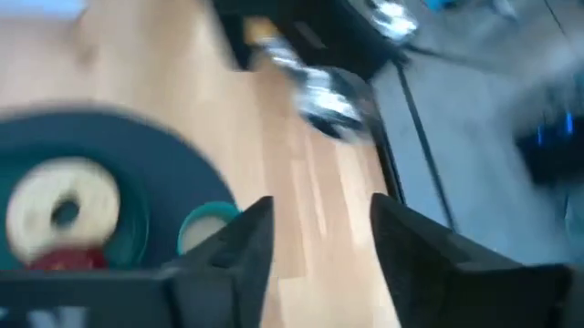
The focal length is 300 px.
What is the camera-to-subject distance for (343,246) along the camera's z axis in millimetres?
482

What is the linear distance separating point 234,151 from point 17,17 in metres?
0.341

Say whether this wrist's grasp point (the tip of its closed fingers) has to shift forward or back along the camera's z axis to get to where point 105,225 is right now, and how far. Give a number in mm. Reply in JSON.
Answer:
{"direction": "forward", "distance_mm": 222}

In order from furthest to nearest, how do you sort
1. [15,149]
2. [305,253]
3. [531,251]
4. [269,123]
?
[531,251] → [269,123] → [305,253] → [15,149]

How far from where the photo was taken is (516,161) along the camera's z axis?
2.413 metres

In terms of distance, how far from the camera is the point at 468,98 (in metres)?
2.467

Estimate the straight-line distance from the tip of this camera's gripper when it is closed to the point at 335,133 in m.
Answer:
0.096

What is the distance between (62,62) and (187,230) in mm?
298

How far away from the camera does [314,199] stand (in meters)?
0.491

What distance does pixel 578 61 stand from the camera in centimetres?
247.0

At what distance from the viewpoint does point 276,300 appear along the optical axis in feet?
1.337

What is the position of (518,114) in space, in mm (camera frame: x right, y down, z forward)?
(2019, -437, 2594)

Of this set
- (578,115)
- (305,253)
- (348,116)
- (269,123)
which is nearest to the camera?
(348,116)

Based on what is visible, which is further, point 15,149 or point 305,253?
point 305,253

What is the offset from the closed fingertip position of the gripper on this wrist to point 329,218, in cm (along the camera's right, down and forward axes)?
(5.4, 7.2, 38.1)

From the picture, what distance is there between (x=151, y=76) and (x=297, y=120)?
0.246 metres

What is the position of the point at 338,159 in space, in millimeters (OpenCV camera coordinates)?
(88, -7, 542)

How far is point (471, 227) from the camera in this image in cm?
189.5

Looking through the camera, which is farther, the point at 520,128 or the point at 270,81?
the point at 520,128

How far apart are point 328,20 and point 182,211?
35.2 centimetres

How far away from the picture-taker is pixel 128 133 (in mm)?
399

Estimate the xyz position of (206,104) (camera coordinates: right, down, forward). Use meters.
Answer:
(-0.133, -0.095, 0.471)

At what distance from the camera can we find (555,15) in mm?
2639

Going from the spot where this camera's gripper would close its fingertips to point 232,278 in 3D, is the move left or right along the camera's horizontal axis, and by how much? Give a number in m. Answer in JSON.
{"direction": "left", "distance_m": 0.022}

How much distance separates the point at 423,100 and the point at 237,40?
2260 millimetres

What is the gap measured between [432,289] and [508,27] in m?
3.748

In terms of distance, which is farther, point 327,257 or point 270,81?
point 270,81
